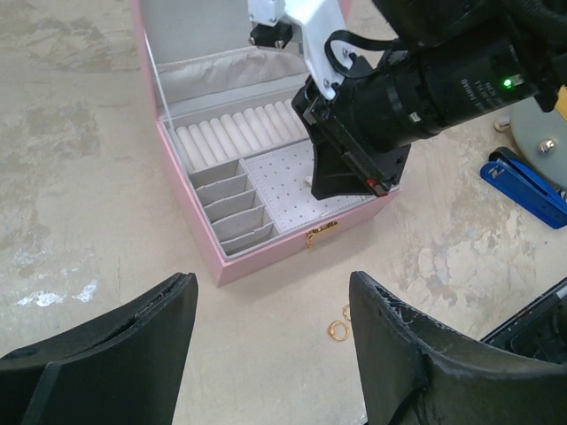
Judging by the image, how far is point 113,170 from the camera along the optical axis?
44.9cm

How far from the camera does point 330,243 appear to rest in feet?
1.563

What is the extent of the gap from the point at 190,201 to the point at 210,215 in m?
0.024

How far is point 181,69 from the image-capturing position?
0.382 meters

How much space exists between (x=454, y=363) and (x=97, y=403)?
65 mm

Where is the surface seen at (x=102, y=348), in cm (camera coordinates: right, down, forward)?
(-3.6, 2.7, 7.5)

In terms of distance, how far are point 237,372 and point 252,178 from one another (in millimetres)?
200

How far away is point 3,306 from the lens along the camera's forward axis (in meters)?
0.364

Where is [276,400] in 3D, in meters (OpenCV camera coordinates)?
(-0.007, 0.192, 0.385)

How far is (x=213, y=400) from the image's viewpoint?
0.372 meters

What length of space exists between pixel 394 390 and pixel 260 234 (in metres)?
0.299

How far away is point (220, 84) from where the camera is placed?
1.380ft

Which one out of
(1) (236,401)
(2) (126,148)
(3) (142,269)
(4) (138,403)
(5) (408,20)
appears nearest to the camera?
(4) (138,403)

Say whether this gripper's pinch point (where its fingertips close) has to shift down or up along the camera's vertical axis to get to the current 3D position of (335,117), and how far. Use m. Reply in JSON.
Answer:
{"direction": "up", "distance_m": 0.090}

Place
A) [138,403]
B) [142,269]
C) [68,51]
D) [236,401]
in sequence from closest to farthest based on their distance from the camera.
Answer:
[138,403] → [236,401] → [142,269] → [68,51]

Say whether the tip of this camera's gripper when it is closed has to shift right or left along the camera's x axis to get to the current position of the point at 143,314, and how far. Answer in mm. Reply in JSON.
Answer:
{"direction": "left", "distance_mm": 31}

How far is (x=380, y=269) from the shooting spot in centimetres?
47.8

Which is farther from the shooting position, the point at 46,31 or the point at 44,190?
the point at 46,31

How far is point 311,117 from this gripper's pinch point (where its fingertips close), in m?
0.139

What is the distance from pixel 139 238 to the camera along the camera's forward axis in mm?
422

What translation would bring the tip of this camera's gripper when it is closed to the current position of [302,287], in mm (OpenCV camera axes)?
(27, 61, 295)

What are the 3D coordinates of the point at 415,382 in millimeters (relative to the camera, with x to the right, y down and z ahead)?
(26, 33, 72)

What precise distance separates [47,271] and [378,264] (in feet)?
1.219

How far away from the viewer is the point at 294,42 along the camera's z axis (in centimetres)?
25.0

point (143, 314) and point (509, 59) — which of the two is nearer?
point (143, 314)

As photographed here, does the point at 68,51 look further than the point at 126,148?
Yes

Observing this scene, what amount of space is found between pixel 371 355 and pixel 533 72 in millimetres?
174
